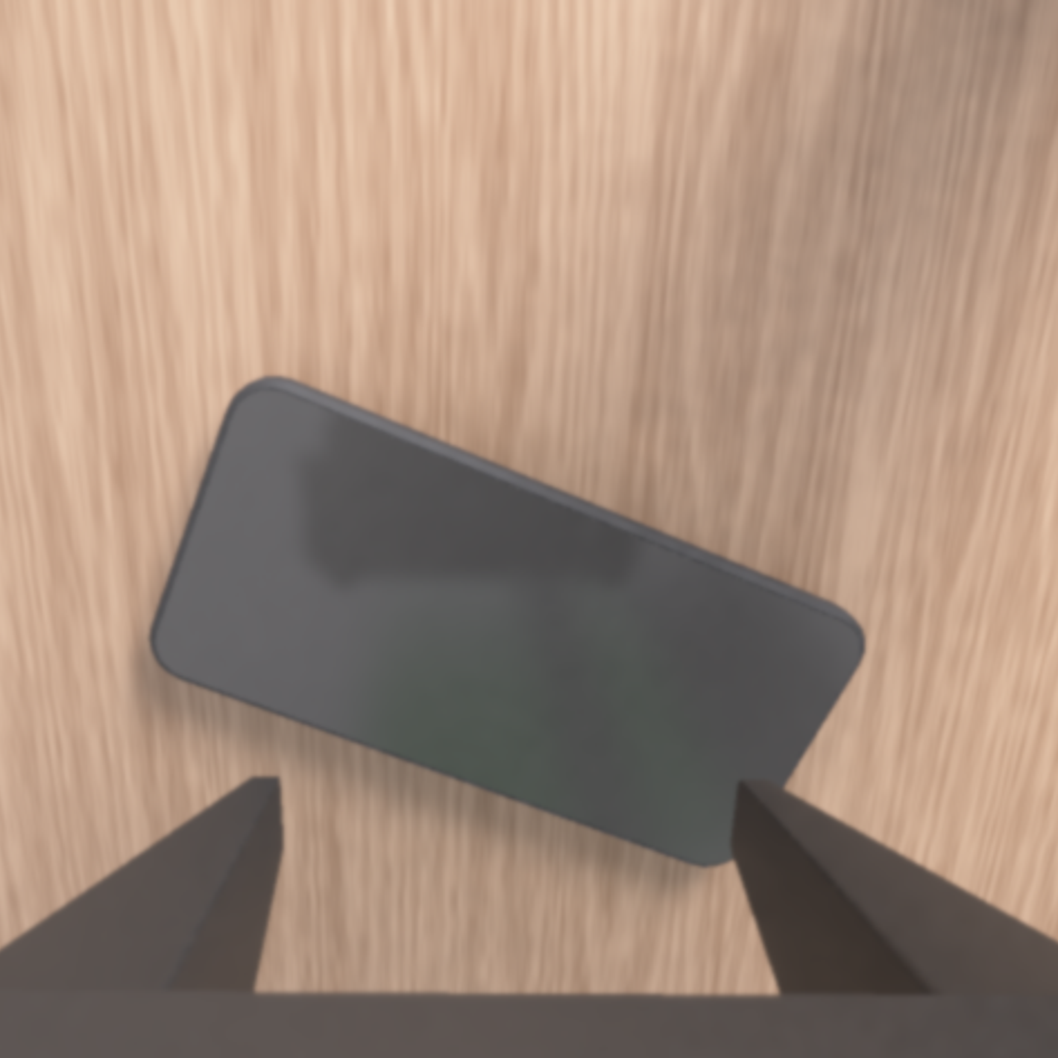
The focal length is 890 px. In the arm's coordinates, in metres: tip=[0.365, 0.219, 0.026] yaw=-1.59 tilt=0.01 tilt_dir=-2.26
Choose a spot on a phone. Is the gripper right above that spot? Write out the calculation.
Phone: at (490, 625)
Spot straight below the gripper: (490, 654)
Error right in the picture ≈ 0.000 m
Error up in the picture ≈ 0.007 m
Picture right, in the arm's axes = (cos(yaw), sin(yaw)) = (cos(-1.59), sin(-1.59)) = (-0.019, -1.000)
Picture up, in the arm's axes = (-sin(yaw), cos(yaw)) = (1.000, -0.019)
Move = error right · picture right + error up · picture up = 0.000 · (-0.019, -1.000) + 0.007 · (1.000, -0.019) = (0.007, 0.000) m
New position = tip + move = (0.365, 0.219) + (0.007, 0.000) = (0.372, 0.219) m
Length of the move = √(0.007² + 0.000²) = 0.007 m
Lined up (within 0.02 m)? 0.007 < 0.02, so yes
